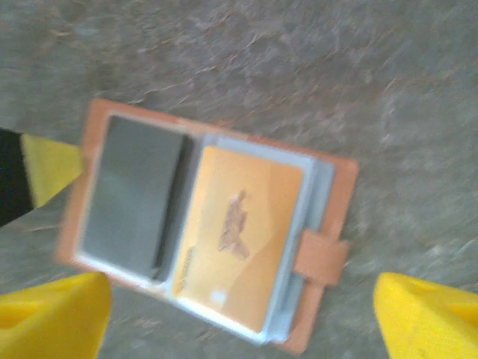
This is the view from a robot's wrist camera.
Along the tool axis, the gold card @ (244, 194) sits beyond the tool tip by 2.3 in.
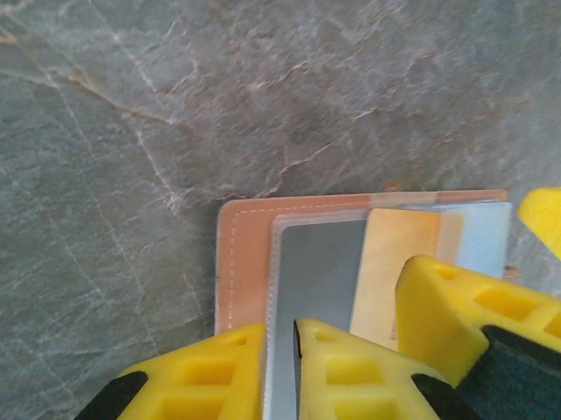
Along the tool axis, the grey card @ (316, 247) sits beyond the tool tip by 1.3 in.
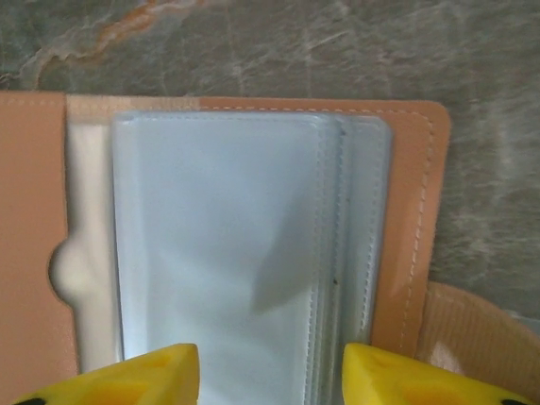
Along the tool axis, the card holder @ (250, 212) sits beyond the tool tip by 0.7 in.
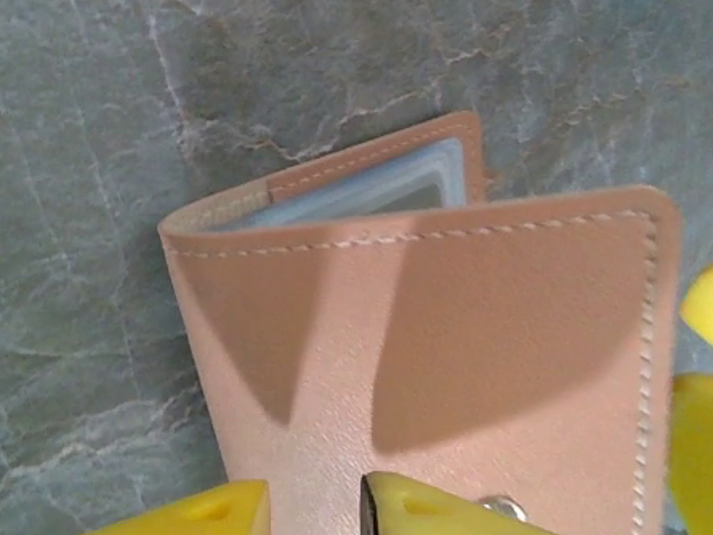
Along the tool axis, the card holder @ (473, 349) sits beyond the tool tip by 0.4 in.
